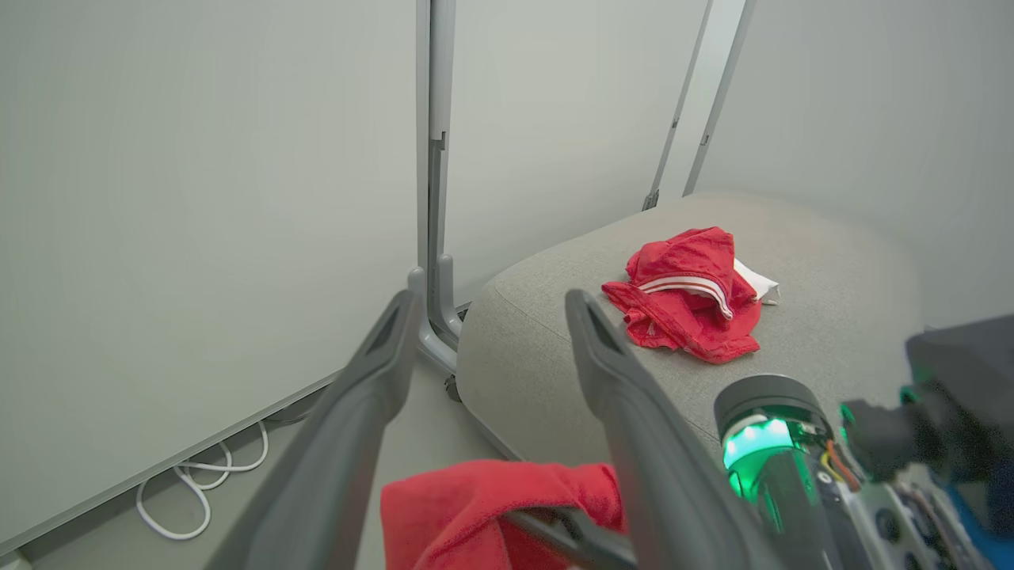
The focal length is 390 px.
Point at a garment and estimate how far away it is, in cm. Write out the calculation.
Pixel: (688, 302)
Edges: (643, 247), (744, 353)
Span in the image = √((744 - 643)² + (353 - 247)²) = 146 px
Physical span ≈ 17.1 cm
Distance from the camera = focal length × physical span / span in the image = 390 × 17.1 / 146 = 45.7 cm
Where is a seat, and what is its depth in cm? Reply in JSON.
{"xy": [843, 321], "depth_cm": 51.4}
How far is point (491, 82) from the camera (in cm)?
72.7
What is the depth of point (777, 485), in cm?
12.6
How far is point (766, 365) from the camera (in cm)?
42.7
